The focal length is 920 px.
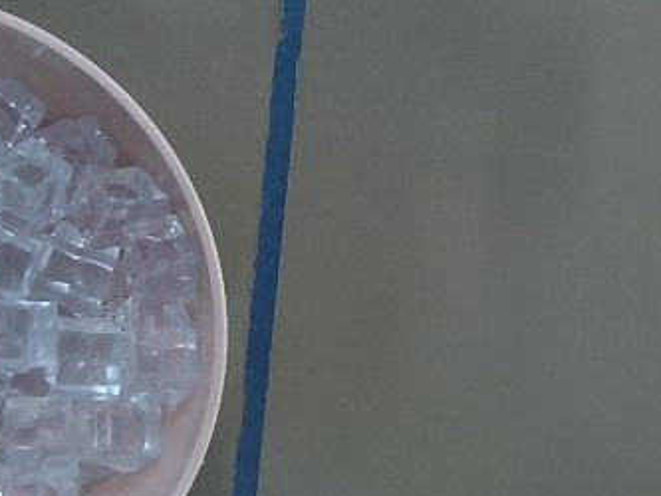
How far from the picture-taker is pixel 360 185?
372 millimetres

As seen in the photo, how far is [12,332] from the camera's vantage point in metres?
0.307

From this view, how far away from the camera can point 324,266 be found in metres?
0.372

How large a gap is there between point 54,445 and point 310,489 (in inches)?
4.25

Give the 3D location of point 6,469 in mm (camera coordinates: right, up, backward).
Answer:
(-113, -78, -317)

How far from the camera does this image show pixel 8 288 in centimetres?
30.9

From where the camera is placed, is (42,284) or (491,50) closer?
(42,284)

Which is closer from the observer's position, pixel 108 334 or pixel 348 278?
pixel 108 334

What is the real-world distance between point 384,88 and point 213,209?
0.084 meters

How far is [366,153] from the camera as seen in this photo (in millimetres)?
373

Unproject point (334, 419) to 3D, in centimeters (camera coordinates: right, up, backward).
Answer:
(0.2, -7.0, -37.1)

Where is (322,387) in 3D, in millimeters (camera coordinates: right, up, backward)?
(-3, -57, -371)

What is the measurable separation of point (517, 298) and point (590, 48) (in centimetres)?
10.5

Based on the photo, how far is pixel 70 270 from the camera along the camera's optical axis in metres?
0.313

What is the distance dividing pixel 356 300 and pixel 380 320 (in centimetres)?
1.3

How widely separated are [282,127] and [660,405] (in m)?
0.193

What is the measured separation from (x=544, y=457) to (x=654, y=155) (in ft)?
0.432

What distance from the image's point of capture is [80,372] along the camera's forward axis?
311 mm

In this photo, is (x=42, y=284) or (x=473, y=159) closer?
(x=42, y=284)

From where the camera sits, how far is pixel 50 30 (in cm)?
36.7

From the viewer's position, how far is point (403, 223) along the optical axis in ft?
1.225
